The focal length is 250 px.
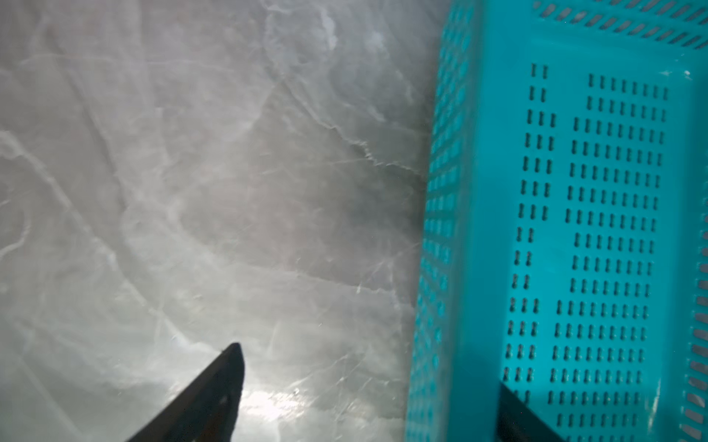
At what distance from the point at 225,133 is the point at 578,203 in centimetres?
22.8

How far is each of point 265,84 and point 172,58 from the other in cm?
5.6

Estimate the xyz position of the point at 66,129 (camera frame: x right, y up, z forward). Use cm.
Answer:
(-16.2, 4.7, 14.3)

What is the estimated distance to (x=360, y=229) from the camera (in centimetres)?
16.1

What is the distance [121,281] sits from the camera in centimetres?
14.7

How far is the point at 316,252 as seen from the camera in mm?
159

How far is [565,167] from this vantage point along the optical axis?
160mm

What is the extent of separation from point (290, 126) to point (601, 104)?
20.4cm

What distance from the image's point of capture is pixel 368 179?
0.161m

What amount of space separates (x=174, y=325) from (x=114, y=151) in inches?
4.05

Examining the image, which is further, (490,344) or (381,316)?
(381,316)

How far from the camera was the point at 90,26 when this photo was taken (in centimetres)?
14.3

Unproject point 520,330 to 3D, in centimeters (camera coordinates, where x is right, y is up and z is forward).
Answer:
(11.2, -6.8, 15.9)

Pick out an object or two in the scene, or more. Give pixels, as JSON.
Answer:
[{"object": "teal perforated basket", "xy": [490, 191]}]

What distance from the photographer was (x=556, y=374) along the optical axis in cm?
16.0

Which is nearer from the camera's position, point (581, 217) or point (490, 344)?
point (490, 344)

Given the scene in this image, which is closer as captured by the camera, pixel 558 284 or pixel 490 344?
pixel 490 344

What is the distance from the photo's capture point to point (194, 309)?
152 millimetres
